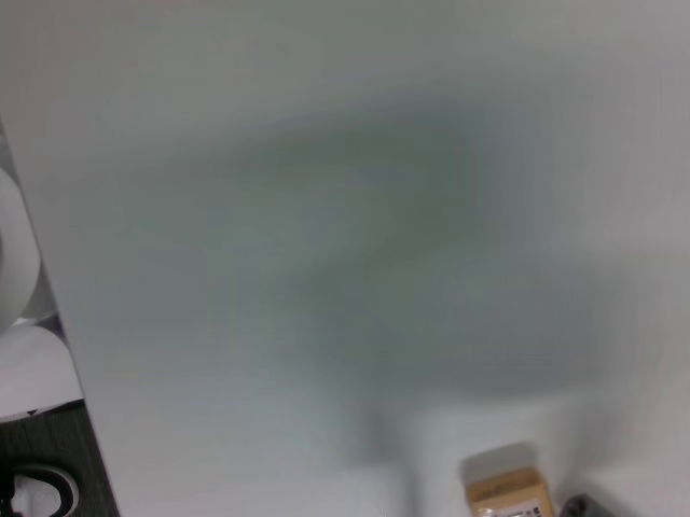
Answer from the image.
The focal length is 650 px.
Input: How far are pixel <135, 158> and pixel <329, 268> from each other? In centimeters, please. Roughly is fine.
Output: ~6 centimeters
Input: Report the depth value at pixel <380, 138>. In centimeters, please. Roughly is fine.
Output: The camera is 18 centimeters from pixel <380, 138>.
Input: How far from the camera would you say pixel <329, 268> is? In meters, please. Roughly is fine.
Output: It's about 0.19 meters away.
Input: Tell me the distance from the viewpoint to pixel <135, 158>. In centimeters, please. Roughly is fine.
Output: Roughly 18 centimeters from the viewpoint.
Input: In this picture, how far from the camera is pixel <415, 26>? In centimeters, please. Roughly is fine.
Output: Somewhere near 18 centimeters.
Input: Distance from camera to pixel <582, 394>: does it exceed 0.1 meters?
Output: Yep.
